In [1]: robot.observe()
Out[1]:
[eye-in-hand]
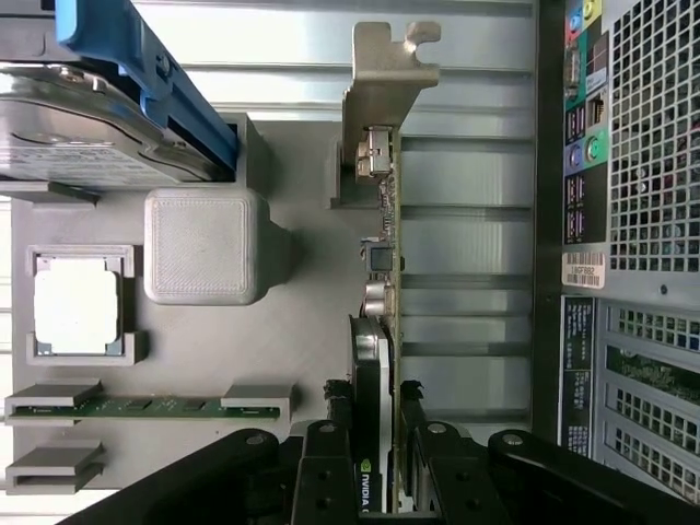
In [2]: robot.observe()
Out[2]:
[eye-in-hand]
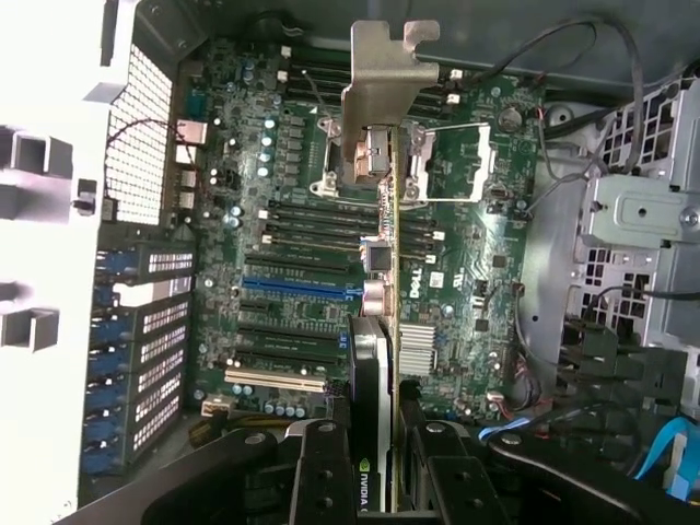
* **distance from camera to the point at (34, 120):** 386 mm
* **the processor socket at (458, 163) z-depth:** 378 mm
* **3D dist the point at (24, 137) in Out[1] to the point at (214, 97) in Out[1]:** 132 mm
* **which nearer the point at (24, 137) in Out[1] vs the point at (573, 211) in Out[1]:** the point at (24, 137) in Out[1]
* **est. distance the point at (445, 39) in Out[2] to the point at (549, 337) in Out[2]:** 276 mm
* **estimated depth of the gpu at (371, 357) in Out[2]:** 138 mm
